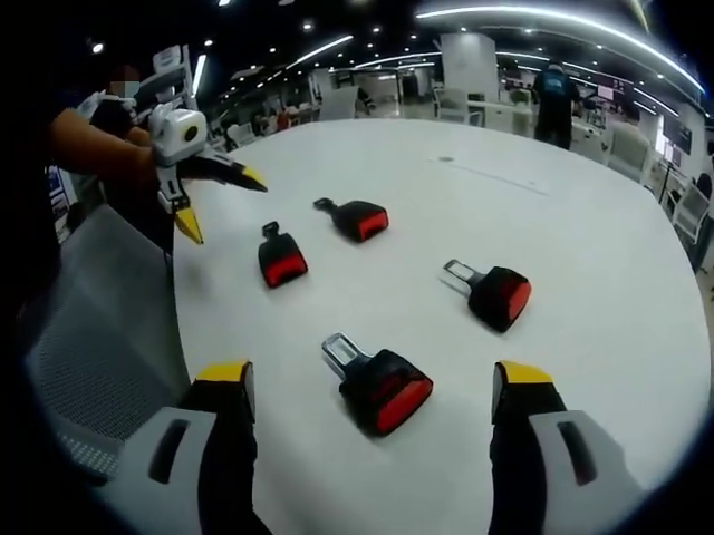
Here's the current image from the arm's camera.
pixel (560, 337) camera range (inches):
5.9
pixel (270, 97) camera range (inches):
178.8
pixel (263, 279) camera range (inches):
10.8
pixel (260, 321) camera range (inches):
8.8
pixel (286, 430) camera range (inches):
5.4
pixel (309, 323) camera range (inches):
8.4
